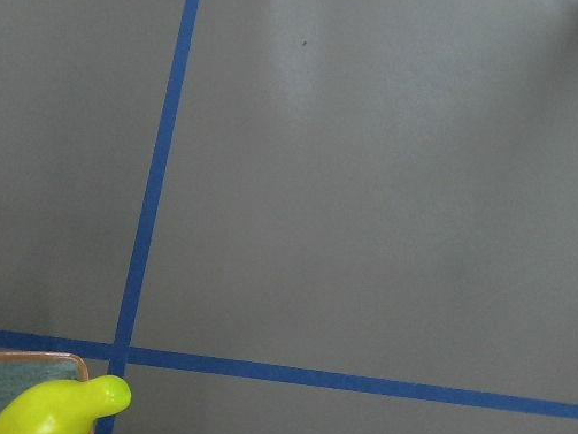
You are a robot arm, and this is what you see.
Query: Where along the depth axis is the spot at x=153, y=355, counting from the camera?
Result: about 328 mm
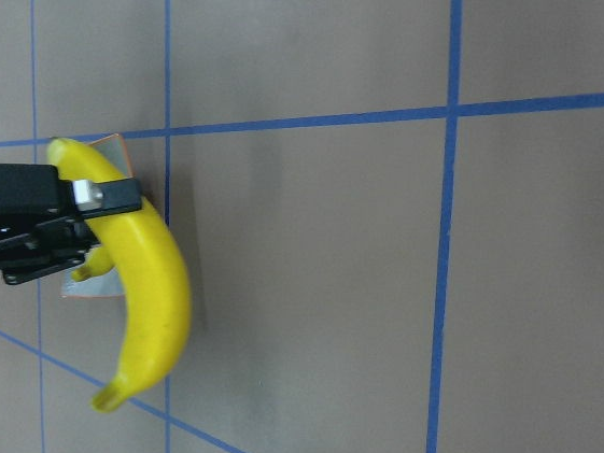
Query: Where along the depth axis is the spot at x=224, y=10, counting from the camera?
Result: about 578 mm
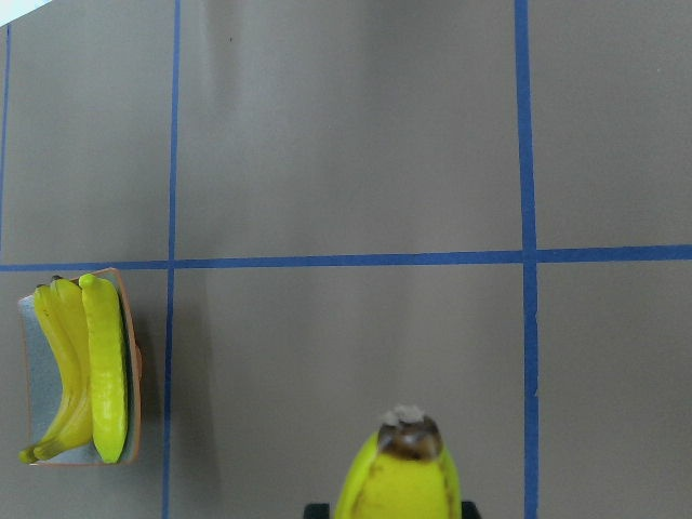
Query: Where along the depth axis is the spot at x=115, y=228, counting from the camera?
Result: about 639 mm
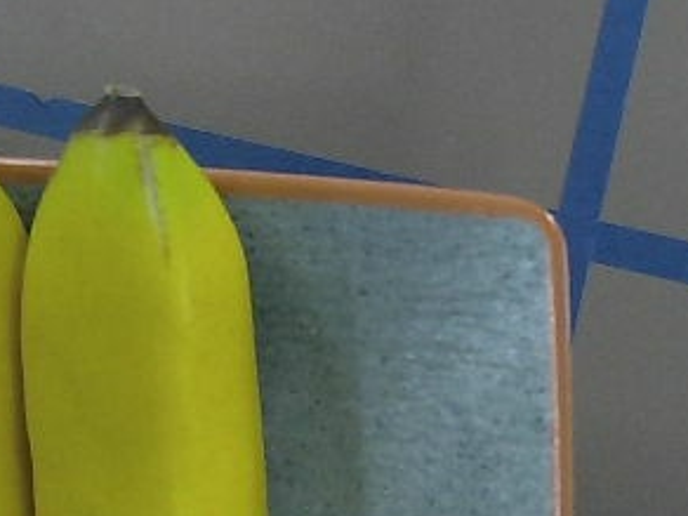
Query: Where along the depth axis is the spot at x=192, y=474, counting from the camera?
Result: about 190 mm
